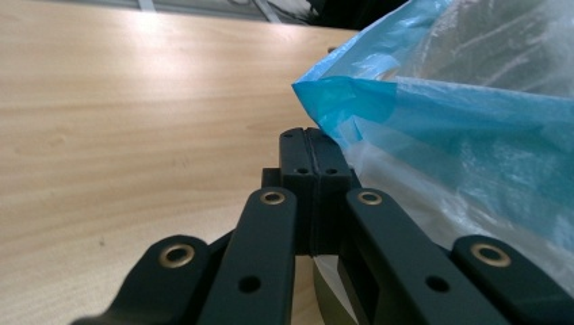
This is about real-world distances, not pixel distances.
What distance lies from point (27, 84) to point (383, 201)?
0.300 metres

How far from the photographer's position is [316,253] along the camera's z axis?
0.306 ft

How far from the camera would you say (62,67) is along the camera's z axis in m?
0.265

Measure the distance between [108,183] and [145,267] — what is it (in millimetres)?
188

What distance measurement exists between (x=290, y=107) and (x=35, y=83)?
23.6 centimetres

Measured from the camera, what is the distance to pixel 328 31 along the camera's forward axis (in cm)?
52.1

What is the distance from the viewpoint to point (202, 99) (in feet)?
0.986

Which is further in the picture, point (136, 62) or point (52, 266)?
point (136, 62)

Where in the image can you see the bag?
(433, 115)

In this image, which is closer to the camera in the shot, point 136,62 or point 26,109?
point 26,109

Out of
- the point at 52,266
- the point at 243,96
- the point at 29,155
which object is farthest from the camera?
the point at 243,96

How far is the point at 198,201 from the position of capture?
229 mm

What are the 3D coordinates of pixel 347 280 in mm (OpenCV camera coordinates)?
(17, 32, 80)

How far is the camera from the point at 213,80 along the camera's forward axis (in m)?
0.325

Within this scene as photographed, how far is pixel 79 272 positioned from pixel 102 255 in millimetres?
14

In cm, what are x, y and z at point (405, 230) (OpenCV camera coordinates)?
(2.6, 1.5, 6.5)

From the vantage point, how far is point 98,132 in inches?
9.27

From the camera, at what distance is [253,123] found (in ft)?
0.998
